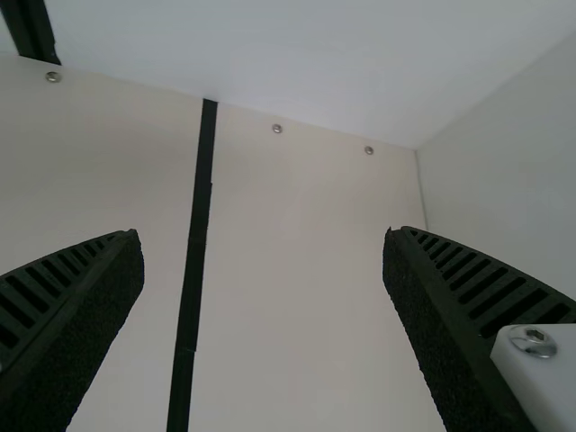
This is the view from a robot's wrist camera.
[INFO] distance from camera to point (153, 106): 40.9 cm
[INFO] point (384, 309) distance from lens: 42.6 cm
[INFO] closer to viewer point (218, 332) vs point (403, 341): point (218, 332)
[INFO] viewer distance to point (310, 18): 33.9 cm
